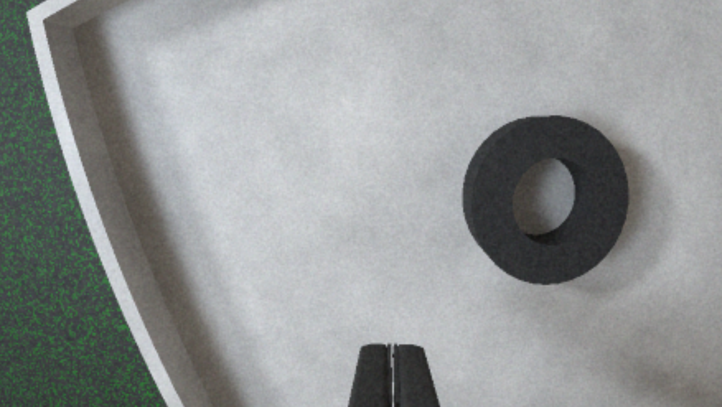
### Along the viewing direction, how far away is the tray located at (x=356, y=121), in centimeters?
19.2 centimeters

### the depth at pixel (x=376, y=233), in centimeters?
19.9 centimeters

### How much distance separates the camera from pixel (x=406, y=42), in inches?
7.4 inches

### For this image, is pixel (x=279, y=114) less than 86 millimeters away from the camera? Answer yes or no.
no

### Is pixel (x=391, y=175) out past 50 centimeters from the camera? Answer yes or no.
no

